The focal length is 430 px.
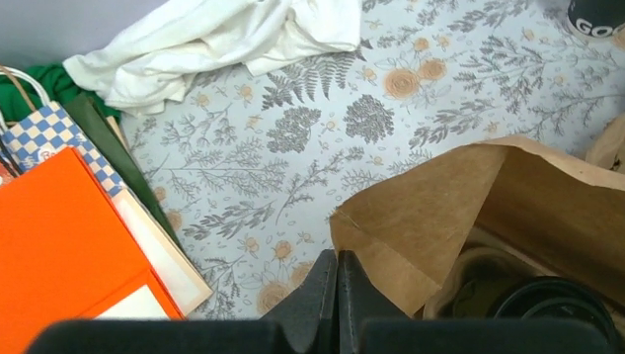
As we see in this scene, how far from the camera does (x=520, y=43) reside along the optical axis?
1.607 feet

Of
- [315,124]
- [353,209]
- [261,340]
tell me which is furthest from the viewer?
[315,124]

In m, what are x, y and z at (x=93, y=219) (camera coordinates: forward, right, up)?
(0.465, -0.231, -0.045)

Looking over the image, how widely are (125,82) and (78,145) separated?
98mm

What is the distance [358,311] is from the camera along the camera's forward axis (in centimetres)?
8.5

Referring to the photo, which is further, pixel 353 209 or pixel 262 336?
pixel 353 209

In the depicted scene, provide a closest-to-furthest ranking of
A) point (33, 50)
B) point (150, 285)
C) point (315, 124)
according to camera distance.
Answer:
1. point (150, 285)
2. point (315, 124)
3. point (33, 50)

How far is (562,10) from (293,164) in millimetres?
370

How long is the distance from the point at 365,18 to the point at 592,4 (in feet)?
0.838

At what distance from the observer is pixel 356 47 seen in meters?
0.502

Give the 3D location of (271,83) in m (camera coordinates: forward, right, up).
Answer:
(0.544, -0.050, 0.116)

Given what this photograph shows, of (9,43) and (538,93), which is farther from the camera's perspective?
(9,43)

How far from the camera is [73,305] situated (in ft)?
1.511

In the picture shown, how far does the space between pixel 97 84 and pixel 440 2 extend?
1.477 feet

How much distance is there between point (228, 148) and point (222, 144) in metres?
0.010

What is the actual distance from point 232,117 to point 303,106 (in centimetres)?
9.0

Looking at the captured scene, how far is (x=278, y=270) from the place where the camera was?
462 millimetres

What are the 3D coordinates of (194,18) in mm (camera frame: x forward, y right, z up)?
(524, -139, 187)

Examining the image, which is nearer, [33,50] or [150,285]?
[150,285]

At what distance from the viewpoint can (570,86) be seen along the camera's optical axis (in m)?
0.459

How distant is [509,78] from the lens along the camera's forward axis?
18.80 inches

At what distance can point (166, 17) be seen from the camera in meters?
0.542

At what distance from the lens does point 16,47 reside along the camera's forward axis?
21.63 inches
